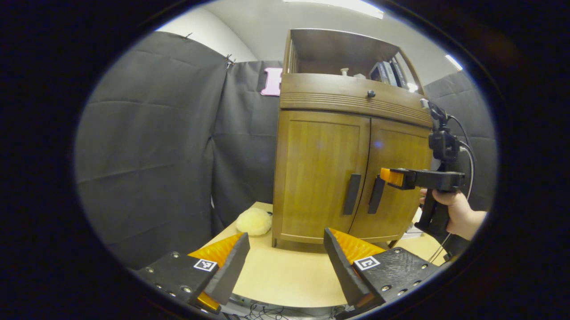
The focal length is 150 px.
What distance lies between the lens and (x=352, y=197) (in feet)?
1.291

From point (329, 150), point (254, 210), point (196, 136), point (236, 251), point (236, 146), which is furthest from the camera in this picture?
point (236, 146)

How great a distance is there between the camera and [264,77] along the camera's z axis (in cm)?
100.3

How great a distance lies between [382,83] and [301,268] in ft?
2.805

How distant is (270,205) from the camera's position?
101.6 cm

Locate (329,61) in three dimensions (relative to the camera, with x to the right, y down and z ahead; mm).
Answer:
(312, -797, 708)

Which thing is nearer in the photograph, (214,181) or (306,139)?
(306,139)

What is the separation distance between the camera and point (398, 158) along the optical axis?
0.363m

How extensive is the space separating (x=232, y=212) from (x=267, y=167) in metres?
0.535

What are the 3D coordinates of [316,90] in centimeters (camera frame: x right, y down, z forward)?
(10.5, -26.2, 39.8)

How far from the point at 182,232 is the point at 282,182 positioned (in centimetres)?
78.2

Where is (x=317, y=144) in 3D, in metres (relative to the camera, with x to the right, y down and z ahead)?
(0.101, -0.062, 0.419)

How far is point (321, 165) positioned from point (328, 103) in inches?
8.70

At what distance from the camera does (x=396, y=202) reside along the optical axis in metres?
0.380

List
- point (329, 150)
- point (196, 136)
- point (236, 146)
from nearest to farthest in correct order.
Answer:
1. point (329, 150)
2. point (196, 136)
3. point (236, 146)

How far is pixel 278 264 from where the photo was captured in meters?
0.439

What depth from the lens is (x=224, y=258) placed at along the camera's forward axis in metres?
0.087

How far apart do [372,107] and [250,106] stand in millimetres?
906

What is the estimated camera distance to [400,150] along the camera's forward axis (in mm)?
358

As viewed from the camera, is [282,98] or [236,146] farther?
[236,146]

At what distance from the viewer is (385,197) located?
15.31 inches

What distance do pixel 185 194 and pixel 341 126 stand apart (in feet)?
2.970
